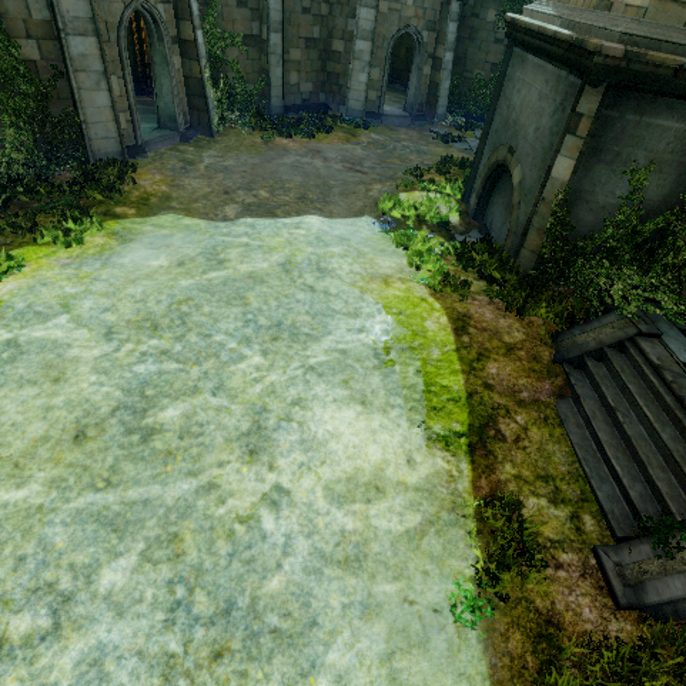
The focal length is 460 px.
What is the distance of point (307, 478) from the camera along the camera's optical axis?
20.0 feet

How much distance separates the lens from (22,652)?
15.2ft

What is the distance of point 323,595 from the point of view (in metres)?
5.26

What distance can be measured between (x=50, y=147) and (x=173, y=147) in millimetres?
3530

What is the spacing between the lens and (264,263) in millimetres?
9422

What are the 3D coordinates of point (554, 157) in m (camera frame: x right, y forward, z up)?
(4.11, 8.23, 3.60)

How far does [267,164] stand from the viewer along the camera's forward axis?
14522mm

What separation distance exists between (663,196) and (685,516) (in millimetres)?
6201

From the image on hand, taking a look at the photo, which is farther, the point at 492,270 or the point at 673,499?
the point at 492,270

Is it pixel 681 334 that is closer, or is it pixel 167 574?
pixel 167 574

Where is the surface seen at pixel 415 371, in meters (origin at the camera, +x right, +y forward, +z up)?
(1.23, 7.52, -0.44)

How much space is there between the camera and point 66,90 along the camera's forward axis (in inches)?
472

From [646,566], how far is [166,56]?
16.8 metres

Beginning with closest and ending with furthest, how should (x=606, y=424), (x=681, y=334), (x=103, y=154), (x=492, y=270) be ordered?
(x=606, y=424) < (x=681, y=334) < (x=492, y=270) < (x=103, y=154)

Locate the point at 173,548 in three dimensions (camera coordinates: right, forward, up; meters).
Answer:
(-1.81, 5.40, -2.20)

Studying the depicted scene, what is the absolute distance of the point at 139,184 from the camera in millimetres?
12315

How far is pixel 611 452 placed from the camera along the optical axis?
22.0ft

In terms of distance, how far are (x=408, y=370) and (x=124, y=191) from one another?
9.06 m

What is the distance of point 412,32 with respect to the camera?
19.1 m

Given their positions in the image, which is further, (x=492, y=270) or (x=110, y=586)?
(x=492, y=270)

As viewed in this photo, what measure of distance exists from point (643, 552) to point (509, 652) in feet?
7.16

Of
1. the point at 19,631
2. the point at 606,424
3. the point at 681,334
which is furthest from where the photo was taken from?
the point at 681,334

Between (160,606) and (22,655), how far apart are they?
1.11 meters
